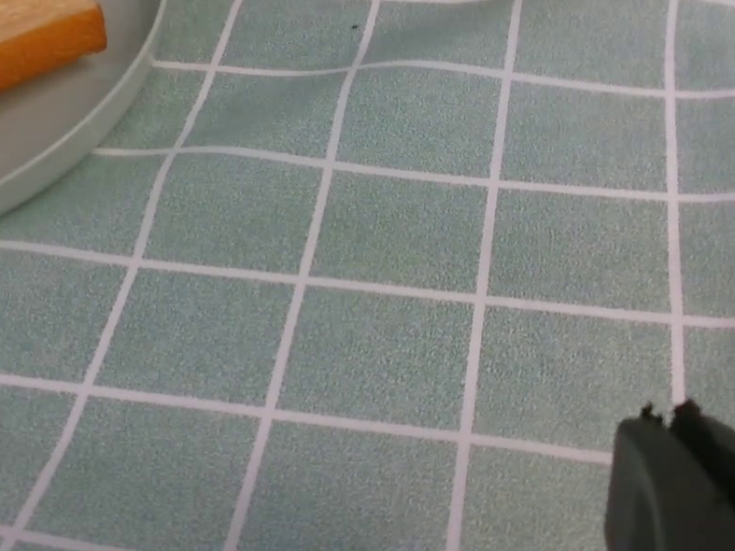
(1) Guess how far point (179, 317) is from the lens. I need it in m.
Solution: 0.229 metres
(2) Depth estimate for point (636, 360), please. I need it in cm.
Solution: 21.2 centimetres
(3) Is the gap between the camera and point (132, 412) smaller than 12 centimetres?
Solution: no
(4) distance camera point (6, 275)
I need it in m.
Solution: 0.240 metres
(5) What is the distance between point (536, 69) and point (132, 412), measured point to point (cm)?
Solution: 15.9 centimetres
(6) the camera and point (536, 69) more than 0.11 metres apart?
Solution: yes
